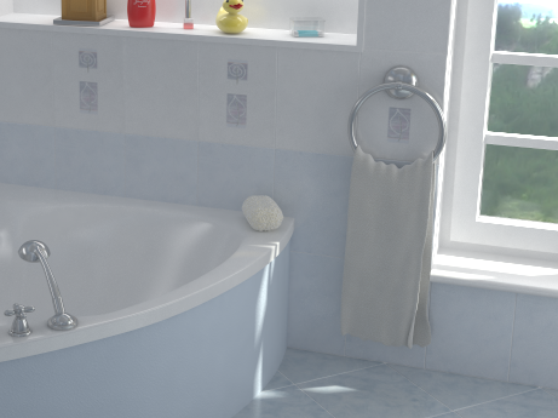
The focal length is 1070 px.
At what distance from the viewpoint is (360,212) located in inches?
129

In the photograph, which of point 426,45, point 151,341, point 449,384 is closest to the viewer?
point 151,341

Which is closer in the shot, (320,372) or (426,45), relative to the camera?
(426,45)

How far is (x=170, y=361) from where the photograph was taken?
280 centimetres

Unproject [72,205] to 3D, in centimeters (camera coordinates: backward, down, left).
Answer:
(-347, -1, 68)

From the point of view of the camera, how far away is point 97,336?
8.54 feet

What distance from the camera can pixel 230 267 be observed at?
2987mm

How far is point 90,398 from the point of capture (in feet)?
8.71

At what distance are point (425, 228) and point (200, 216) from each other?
704 millimetres

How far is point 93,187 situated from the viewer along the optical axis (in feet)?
11.7

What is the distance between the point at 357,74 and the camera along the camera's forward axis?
3220 millimetres

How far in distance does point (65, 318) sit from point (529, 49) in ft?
5.34

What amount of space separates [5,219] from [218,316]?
0.91 meters

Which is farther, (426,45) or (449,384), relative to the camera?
(449,384)

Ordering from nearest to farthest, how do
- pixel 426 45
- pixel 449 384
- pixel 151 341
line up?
pixel 151 341 < pixel 426 45 < pixel 449 384

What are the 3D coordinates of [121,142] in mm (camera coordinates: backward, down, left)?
(-3482, -217, 515)

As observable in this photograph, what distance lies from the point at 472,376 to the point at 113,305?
115cm

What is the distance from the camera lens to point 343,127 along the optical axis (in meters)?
3.28

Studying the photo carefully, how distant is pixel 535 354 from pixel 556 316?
14 centimetres

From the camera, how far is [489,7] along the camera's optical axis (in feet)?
10.7

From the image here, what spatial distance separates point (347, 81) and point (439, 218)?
553mm

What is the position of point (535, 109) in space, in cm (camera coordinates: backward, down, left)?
(-333, -30, -78)

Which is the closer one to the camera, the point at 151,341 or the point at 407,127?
the point at 151,341
